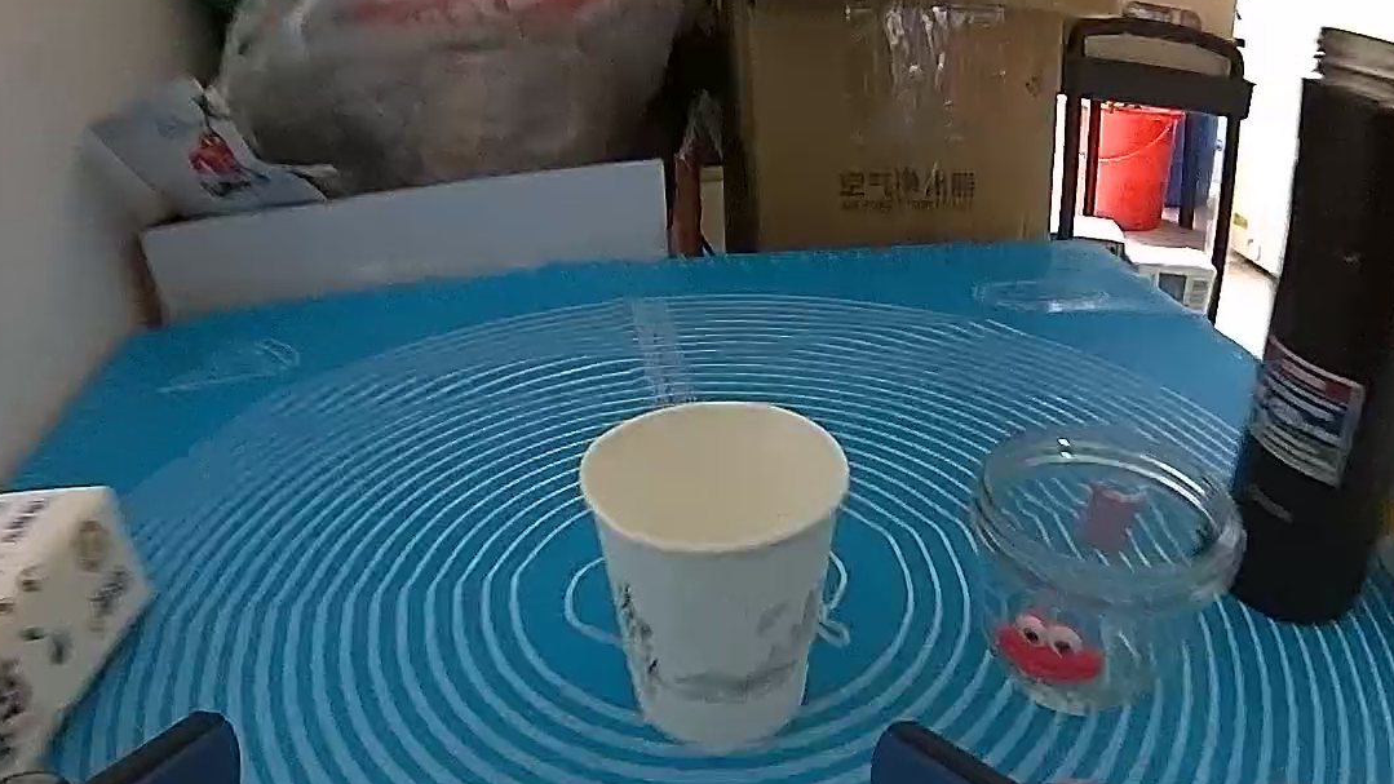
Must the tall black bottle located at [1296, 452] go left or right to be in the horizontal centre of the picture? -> left
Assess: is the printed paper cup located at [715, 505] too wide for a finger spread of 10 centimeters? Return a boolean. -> False
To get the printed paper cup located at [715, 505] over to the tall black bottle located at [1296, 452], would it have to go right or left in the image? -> right
